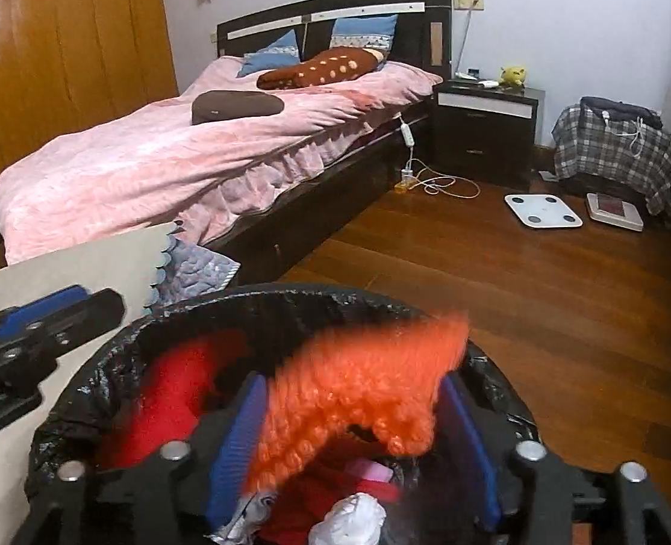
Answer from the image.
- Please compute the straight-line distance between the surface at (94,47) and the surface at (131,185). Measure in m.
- 2.895 meters
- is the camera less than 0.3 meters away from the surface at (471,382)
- yes
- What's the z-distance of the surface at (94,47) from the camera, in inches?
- 90.5 inches
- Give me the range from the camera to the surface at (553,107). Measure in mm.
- 1530 millimeters
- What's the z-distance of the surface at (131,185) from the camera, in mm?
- 774 millimeters
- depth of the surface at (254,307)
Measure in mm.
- 334 millimeters
